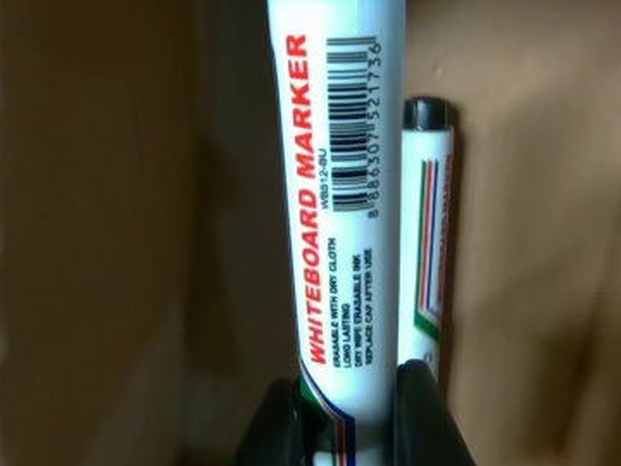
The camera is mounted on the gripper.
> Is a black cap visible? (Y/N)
Y
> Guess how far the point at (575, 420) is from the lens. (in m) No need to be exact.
It's roughly 0.19 m from the lens.
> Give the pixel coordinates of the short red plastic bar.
The camera can't see the short red plastic bar from here.
